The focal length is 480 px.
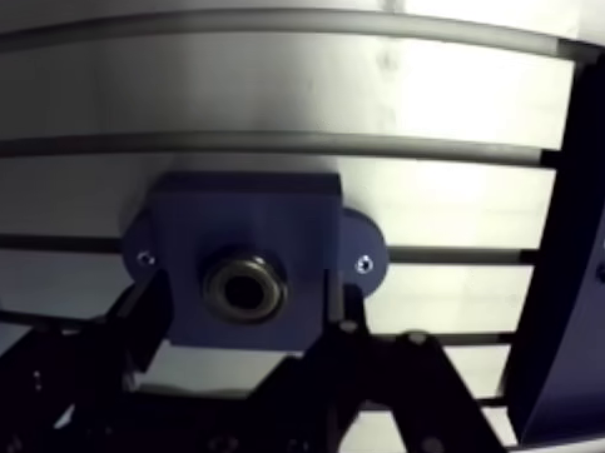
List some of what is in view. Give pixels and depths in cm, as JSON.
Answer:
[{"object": "long dark blue rectangular tray", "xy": [585, 214], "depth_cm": 17.9}]

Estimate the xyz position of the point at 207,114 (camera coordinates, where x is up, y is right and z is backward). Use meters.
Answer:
(0.045, -0.039, -0.188)

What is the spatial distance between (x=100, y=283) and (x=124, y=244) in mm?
36

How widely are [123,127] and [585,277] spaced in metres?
0.208

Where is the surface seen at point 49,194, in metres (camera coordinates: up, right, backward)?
(0.016, -0.121, -0.206)

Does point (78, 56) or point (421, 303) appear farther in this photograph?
point (421, 303)

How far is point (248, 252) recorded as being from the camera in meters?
0.179

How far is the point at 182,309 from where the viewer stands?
0.199 meters

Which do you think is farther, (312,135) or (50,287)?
(50,287)

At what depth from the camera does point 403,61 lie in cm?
17.6

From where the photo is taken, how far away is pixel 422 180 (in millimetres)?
198

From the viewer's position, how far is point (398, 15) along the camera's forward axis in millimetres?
170

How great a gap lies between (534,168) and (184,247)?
0.500 feet

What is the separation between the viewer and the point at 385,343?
0.409 ft

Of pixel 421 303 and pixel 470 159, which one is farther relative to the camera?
pixel 421 303

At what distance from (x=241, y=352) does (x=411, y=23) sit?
0.580 ft

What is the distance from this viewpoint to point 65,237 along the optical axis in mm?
224

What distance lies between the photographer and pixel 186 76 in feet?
0.594
